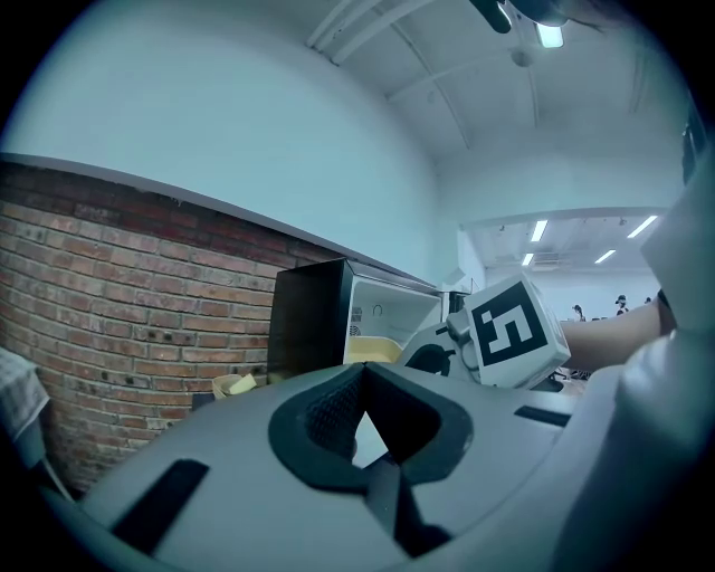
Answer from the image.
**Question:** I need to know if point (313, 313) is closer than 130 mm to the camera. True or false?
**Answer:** False

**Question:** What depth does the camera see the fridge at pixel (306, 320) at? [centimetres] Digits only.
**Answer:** 30.1

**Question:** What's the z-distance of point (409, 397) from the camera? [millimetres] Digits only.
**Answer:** 68

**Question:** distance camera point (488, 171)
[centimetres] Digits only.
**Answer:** 144.2

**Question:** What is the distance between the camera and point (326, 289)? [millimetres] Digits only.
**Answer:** 265

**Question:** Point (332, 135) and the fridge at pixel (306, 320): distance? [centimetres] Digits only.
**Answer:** 95.6

